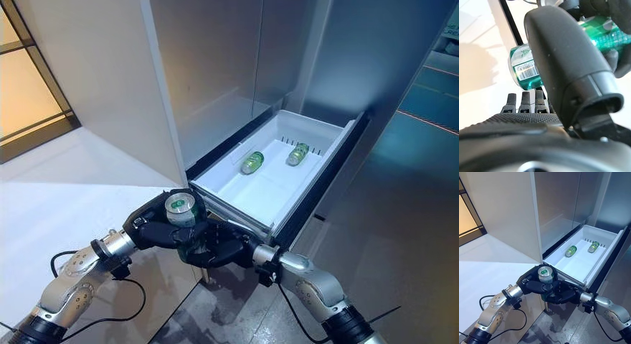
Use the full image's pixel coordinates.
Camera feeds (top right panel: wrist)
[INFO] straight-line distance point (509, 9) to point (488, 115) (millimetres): 337
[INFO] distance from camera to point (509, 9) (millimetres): 306
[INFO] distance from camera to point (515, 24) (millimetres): 305
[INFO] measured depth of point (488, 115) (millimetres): 345
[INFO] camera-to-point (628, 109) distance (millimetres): 306
